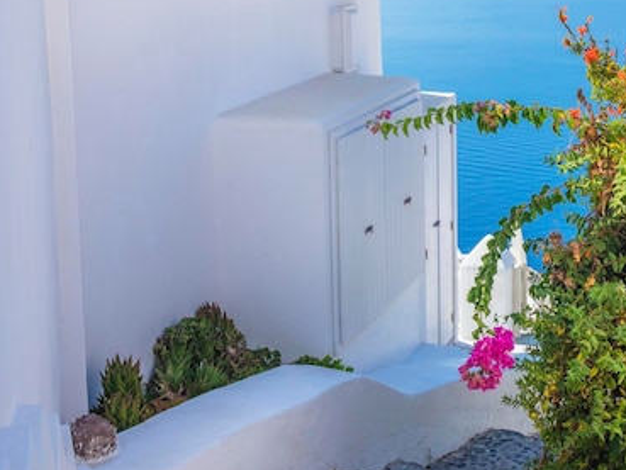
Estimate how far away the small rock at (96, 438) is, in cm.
606.6
